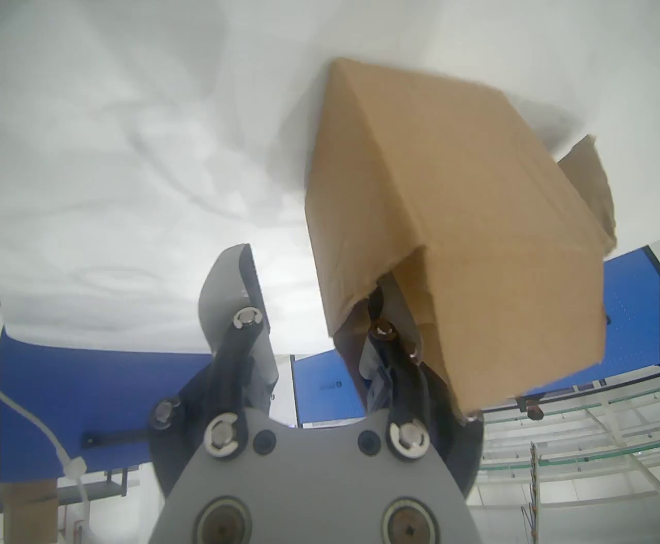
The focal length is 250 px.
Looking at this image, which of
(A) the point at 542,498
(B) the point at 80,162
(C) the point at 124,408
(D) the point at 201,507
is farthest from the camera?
(A) the point at 542,498

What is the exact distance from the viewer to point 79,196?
0.119 metres

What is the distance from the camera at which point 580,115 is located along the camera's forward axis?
0.120m

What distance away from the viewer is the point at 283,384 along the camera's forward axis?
398.2 centimetres

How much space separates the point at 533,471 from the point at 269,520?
5757 mm

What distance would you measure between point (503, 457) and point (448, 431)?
5.860 metres

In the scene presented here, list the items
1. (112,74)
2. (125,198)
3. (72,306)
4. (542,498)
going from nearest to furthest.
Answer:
(112,74)
(125,198)
(72,306)
(542,498)

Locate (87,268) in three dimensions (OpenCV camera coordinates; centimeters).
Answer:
(-17.4, -0.2, 17.5)

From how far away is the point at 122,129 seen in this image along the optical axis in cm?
9.5

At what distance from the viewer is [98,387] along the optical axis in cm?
37.6

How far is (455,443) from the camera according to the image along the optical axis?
67 millimetres

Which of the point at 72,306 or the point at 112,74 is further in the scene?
the point at 72,306

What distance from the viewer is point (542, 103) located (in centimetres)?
11.2

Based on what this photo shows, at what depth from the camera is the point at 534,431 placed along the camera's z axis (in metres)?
3.739

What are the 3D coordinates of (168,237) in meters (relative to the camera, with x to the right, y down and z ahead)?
(-0.100, -0.023, 0.160)

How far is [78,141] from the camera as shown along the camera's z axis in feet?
0.313

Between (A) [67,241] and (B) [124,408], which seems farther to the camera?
(B) [124,408]

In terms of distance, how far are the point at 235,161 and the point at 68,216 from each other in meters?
0.102

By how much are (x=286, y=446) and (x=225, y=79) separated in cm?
11.9

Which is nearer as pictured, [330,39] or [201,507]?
[201,507]

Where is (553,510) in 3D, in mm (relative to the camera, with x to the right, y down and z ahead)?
(3327, 3421, 3027)

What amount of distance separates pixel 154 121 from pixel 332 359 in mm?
3694

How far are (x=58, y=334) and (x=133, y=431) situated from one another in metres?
0.225
